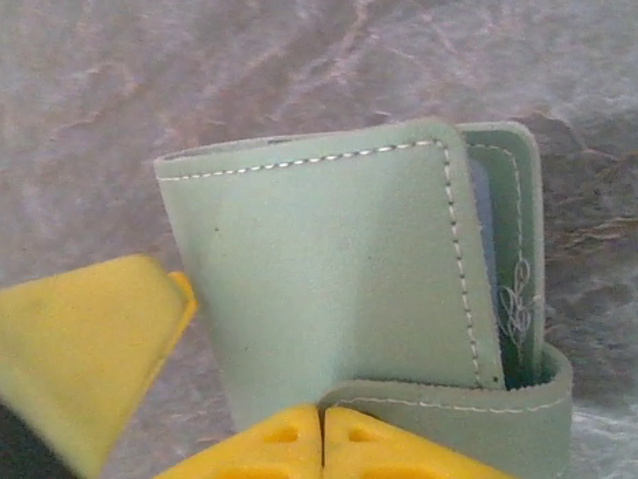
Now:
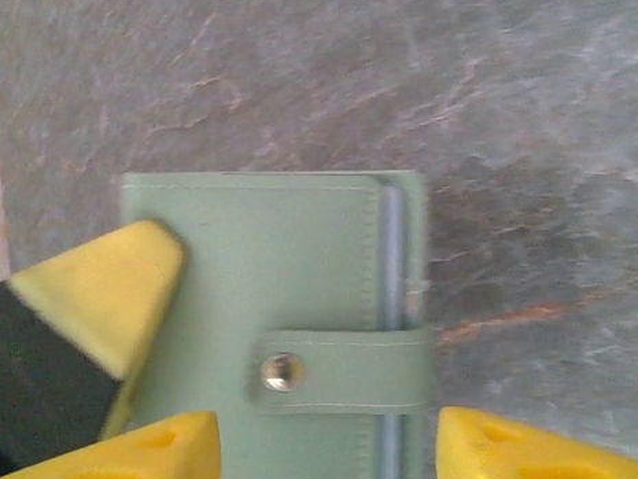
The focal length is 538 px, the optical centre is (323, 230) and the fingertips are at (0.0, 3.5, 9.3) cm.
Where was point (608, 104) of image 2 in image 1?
[520, 29]
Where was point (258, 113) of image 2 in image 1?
[153, 96]
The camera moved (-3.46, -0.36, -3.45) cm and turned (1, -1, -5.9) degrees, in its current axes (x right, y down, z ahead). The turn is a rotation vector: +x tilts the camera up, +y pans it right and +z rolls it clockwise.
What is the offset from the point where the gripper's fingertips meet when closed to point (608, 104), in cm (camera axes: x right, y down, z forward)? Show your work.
In image 1: (520, 29)
Lens distortion: small
With the camera's turn undone = (520, 29) rotated by (-1, 1, 5.9) degrees = (549, 60)
Disparity in x = 549 - 608 = -59 px
Pixels from centre = 549 - 323 = 226 px
Depth = (focal length * move right - pixels from centre * move ahead) / disparity = (538 * (-3.46) - 226 * (-3.45)) / (-59) = (-1861.48 - (-779.7)) / (-59) = -1081.78 / (-59) = 18.3 cm
Right of the camera = (x - centre x) * depth / focal length = (608 - 323) * 18.3 / 538 = 9.7 cm
Down from the camera = (y - centre y) * depth / focal length = (104 - 230) * 18.3 / 538 = -4.3 cm
From the fingertips = (right, down, depth) - fingertips = (9.7, -4.3, 18.3) - (0.0, 3.5, 9.3) = (9.7, -7.8, 9.0) cm
Between the fingers? no
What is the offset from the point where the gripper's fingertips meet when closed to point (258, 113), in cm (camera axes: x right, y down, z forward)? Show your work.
In image 1: (153, 96)
Lens distortion: small
With the camera's turn undone = (153, 96) rotated by (-1, 1, 5.9) degrees = (178, 90)
Disparity in x = 178 - 258 = -80 px
Pixels from centre = 178 - 323 = -145 px
Depth = (focal length * move right - pixels from centre * move ahead) / disparity = (538 * (-3.46) - (-145) * (-3.45)) / (-80) = (-1861.48 - 500.25) / (-80) = -2361.73 / (-80) = 29.5 cm
Right of the camera = (x - centre x) * depth / focal length = (258 - 323) * 29.5 / 538 = -3.6 cm
Down from the camera = (y - centre y) * depth / focal length = (113 - 230) * 29.5 / 538 = -6.4 cm
From the fingertips = (right, down, depth) - fingertips = (-3.6, -6.4, 29.5) - (0.0, 3.5, 9.3) = (-3.6, -9.9, 20.2) cm
Between the fingers? no
